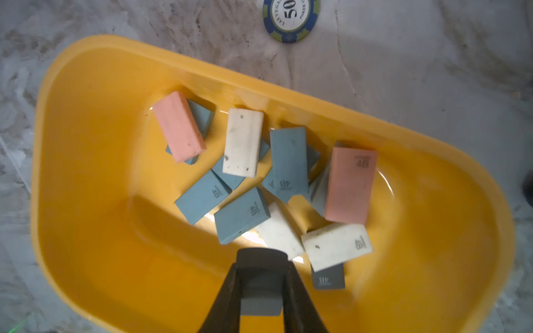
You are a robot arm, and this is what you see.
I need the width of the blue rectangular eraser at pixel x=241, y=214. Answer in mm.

25

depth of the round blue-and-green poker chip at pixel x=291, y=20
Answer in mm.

134

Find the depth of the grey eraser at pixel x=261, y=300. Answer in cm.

9.0

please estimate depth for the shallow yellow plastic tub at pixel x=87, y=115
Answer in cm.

12.0

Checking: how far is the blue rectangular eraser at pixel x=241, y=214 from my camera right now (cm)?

14.4

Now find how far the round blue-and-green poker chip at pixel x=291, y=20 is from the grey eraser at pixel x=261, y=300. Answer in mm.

164

